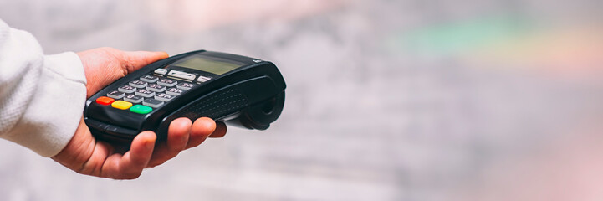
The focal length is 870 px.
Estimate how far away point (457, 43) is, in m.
0.847
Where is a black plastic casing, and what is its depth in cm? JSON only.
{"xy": [204, 99], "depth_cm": 71.6}
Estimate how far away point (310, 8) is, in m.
0.910
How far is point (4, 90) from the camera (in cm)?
65.7
